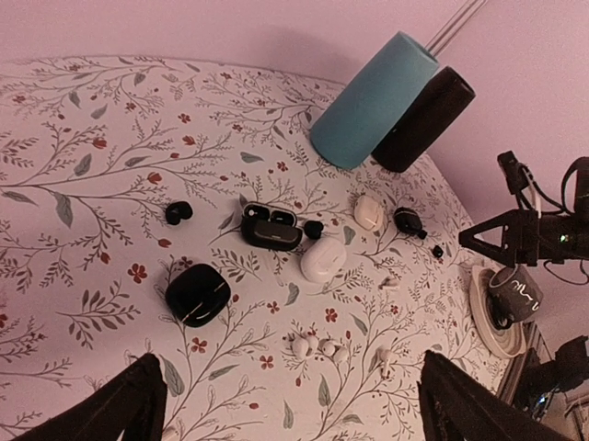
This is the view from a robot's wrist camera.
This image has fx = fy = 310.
Which way, closer to the camera or farther from it, must the black charging case located at (x=199, y=293) be carried to arrive at the tiny black earbud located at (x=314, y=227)? Farther
Toward the black charging case located at (x=199, y=293): must the tiny black earbud shift left or right in the frame? Left
